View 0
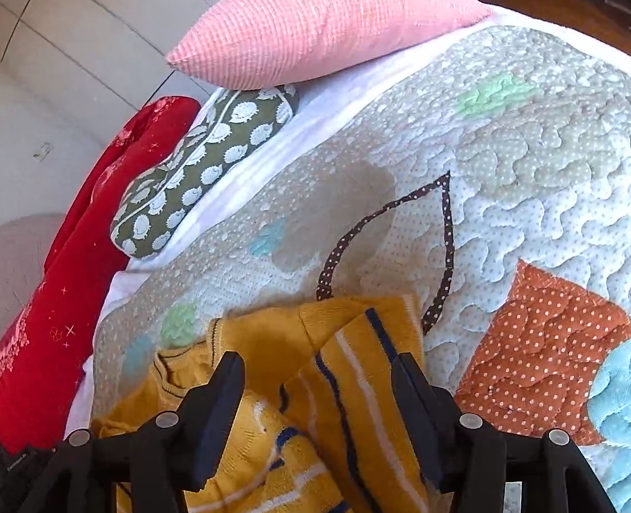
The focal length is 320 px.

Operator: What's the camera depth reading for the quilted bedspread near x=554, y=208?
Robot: 14.4 centimeters
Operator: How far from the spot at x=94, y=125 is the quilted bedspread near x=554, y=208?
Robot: 250.5 centimeters
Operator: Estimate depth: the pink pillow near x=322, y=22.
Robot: 26.9 centimeters
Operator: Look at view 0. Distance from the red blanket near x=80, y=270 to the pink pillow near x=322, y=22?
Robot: 67.3 centimeters
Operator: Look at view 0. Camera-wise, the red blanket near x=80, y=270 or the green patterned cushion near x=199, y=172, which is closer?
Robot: The green patterned cushion
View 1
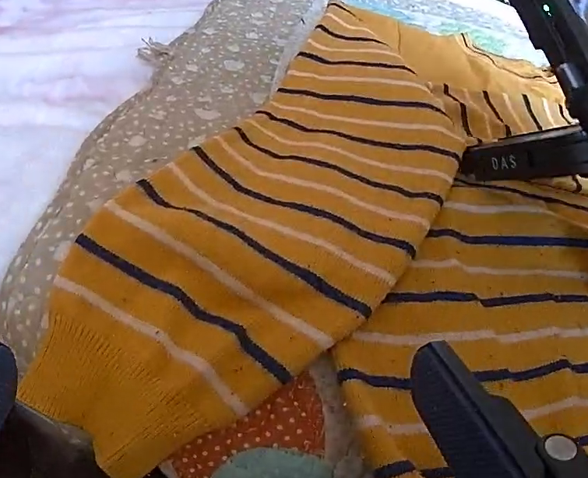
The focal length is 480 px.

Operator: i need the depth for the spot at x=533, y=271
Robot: 23.5 centimeters
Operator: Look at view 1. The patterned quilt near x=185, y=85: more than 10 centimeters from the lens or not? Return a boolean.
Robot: True
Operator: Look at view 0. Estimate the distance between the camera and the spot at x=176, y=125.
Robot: 97.0 centimeters
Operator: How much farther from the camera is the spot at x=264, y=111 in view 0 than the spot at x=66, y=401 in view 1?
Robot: 27.0 centimeters
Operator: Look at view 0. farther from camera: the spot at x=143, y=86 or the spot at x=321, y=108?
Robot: The spot at x=143, y=86
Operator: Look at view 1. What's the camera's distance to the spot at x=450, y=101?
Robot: 35.6 centimeters
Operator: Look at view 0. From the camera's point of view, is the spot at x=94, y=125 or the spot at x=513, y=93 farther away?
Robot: The spot at x=94, y=125
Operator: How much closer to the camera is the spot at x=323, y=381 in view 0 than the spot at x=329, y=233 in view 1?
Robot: 5.1 centimeters
